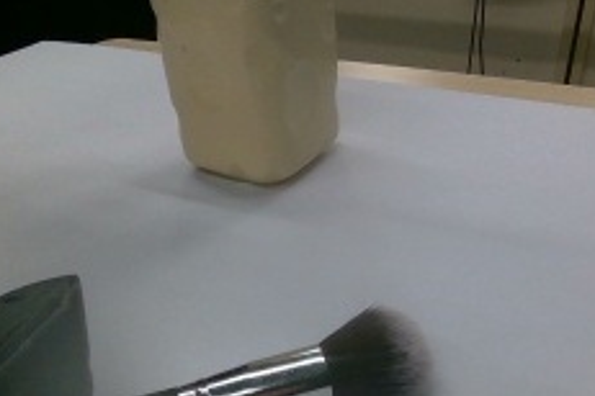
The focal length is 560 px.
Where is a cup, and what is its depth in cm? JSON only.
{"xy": [245, 11], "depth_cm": 26.8}
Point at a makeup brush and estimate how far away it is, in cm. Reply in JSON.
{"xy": [364, 369], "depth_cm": 19.1}
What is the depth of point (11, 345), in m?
0.068
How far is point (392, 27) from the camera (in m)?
1.522
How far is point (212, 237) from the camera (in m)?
0.292
